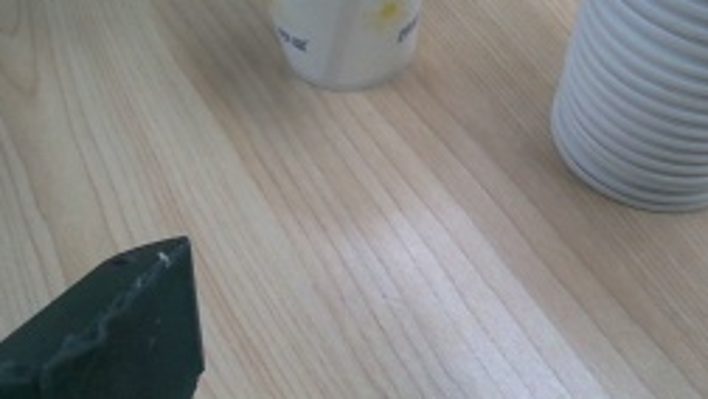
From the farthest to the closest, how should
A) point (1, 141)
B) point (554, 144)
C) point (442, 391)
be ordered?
point (1, 141) > point (554, 144) > point (442, 391)

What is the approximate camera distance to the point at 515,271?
0.612ft

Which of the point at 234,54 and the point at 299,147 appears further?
the point at 234,54

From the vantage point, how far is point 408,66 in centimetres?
24.1

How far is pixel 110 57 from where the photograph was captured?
26.0 cm

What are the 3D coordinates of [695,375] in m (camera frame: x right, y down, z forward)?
(0.097, 0.050, 0.162)

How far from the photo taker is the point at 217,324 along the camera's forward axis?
0.611 feet

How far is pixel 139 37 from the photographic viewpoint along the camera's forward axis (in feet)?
0.871

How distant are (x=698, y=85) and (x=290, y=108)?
0.461 ft

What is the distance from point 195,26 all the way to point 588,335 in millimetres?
199

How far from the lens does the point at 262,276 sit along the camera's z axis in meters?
0.194

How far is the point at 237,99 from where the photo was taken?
240mm

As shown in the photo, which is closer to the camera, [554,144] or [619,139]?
[619,139]

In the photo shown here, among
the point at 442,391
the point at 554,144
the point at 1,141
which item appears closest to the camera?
the point at 442,391

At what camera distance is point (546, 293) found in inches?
7.13

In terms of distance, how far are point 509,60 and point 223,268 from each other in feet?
0.445

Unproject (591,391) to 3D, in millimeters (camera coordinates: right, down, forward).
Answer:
(66, 54, 162)

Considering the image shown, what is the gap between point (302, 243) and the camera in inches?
7.87

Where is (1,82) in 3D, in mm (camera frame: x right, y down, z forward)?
(-137, -45, 256)

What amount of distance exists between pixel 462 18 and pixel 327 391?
0.543 feet

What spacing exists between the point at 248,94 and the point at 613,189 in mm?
139
